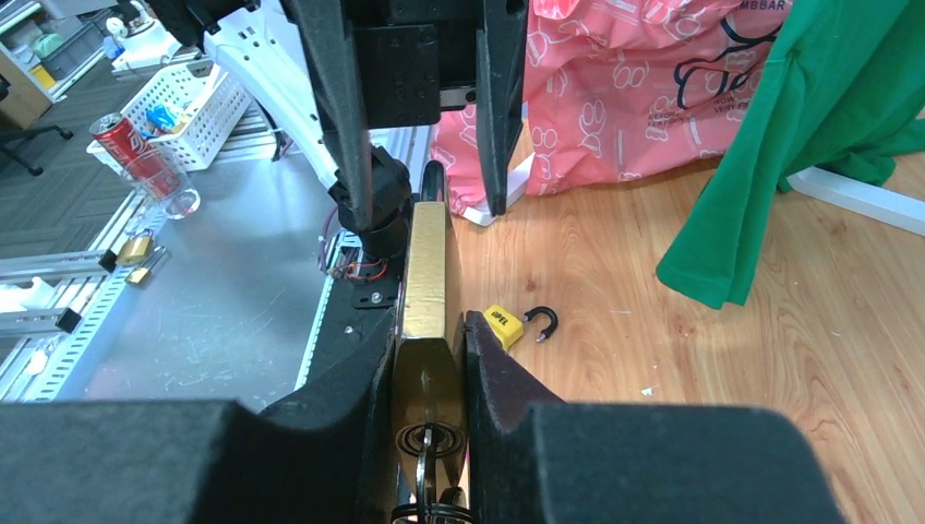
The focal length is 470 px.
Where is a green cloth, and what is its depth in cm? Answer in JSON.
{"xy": [839, 97], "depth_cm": 39.9}
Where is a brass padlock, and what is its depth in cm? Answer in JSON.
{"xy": [140, 245], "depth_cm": 73.8}
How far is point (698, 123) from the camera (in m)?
0.582
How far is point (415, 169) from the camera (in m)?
0.742
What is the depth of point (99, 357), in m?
0.623
